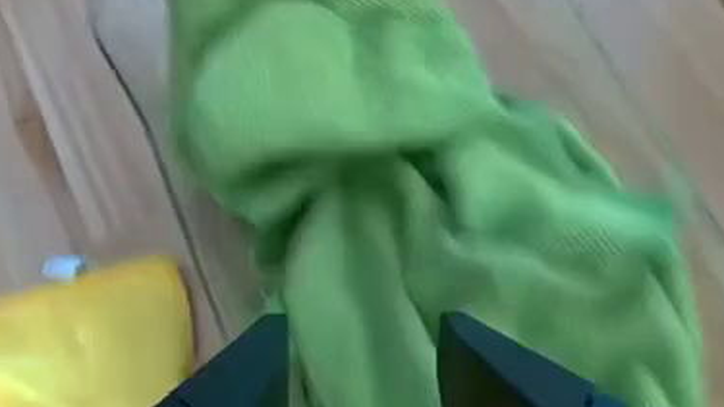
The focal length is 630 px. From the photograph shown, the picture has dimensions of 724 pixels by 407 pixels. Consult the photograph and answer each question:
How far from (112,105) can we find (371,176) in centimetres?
17.1

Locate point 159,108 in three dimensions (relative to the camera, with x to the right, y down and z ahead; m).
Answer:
(-0.109, -0.051, 0.330)

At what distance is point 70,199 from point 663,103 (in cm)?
30.4

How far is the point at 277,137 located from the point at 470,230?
0.07 meters

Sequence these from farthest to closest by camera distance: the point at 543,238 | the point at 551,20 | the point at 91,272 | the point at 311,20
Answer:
the point at 551,20
the point at 91,272
the point at 311,20
the point at 543,238

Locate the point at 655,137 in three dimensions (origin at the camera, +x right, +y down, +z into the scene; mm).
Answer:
(142, -32, 318)

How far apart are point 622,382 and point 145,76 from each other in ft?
0.89

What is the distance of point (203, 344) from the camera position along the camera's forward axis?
0.29 meters

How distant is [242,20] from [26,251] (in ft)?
0.59

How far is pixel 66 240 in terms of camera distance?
30.9 cm

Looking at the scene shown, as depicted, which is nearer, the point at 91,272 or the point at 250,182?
the point at 250,182

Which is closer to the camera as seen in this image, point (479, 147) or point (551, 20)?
point (479, 147)

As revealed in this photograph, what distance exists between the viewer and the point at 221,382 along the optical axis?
74mm

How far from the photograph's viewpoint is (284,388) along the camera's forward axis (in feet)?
0.28

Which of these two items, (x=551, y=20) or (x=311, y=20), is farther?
(x=551, y=20)

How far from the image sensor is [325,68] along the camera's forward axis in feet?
0.74

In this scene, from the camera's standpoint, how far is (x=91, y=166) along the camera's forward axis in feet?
1.05

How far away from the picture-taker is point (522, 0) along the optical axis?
34.4cm

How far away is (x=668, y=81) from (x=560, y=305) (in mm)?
171

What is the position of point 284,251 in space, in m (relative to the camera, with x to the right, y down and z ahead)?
(-0.033, 0.020, 0.260)

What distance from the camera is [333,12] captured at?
0.780 ft

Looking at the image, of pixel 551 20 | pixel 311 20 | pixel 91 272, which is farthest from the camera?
pixel 551 20

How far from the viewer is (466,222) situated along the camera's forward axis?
22.1cm
